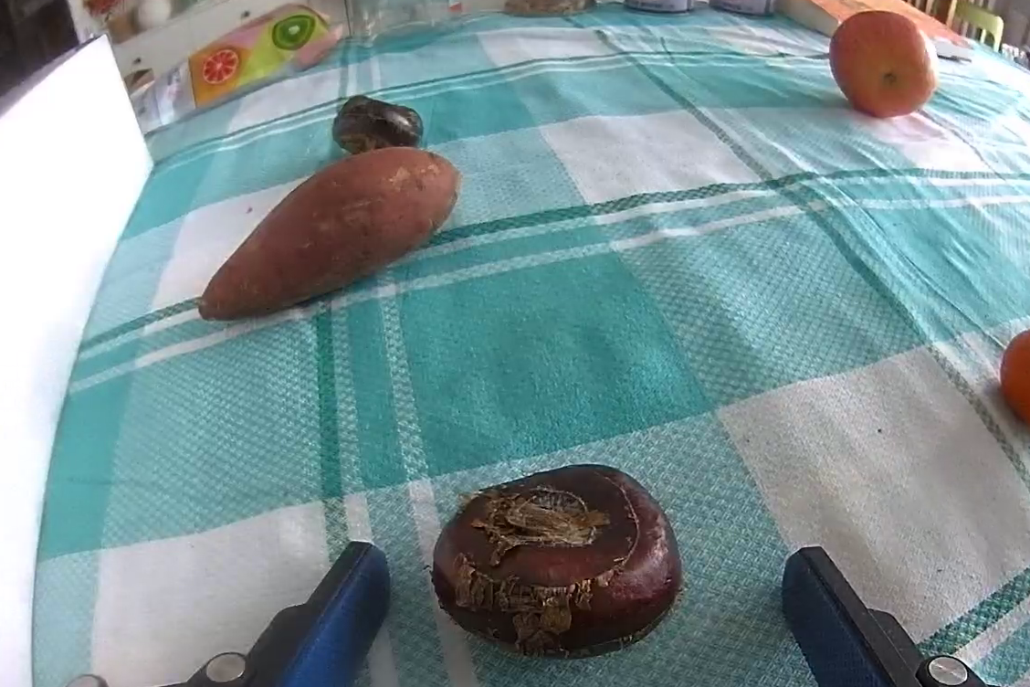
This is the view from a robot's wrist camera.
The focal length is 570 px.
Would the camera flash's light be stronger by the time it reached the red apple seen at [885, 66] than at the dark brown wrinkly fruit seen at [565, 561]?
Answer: no
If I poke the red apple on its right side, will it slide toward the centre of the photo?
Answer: yes
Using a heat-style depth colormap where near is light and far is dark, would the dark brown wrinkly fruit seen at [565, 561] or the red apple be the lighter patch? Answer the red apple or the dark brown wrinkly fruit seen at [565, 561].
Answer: the dark brown wrinkly fruit
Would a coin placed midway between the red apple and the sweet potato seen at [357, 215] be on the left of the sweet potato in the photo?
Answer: no
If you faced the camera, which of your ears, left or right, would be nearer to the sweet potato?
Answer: right
